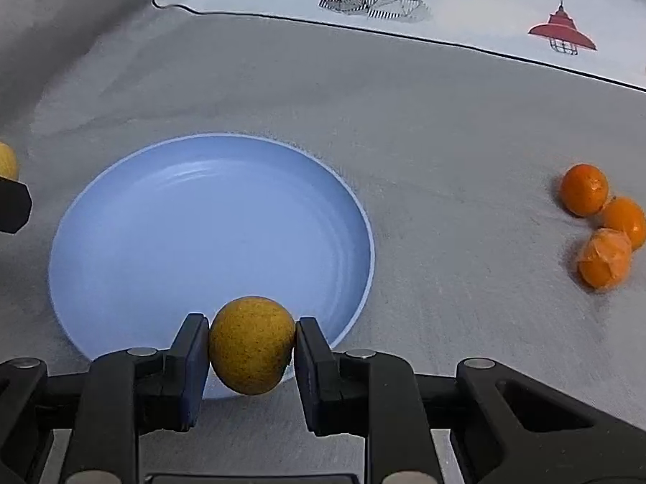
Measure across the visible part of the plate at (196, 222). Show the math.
Real size ≈ 20.0 cm
Opposite edges: (51, 251), (371, 235)
Size in pixels = √((371 − 51)² + (251 − 235)²) = 320 px
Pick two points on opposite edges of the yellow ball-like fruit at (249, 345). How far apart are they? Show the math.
Real size ≈ 2.5 cm
Opposite edges: (238, 392), (261, 297)
Size in pixels = √((261 − 238)² + (392 − 297)²) = 98 px
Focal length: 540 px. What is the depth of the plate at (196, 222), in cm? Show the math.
Depth = focal length × real size / size in pixels = 540 × 20.0 / 320 = 33.8 cm
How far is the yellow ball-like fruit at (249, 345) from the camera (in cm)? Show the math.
Depth = focal length × real size / size in pixels = 540 × 2.5 / 98 = 13.8 cm
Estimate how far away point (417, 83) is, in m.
0.459
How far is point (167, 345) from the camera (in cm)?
30.0
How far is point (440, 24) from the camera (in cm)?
52.6
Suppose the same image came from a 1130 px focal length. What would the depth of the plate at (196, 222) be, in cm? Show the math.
Depth = focal length × real size / size in pixels = 1130 × 20.0 / 320 = 70.6 cm
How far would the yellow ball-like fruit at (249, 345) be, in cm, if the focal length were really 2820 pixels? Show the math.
Depth = focal length × real size / size in pixels = 2820 × 2.5 / 98 = 71.9 cm
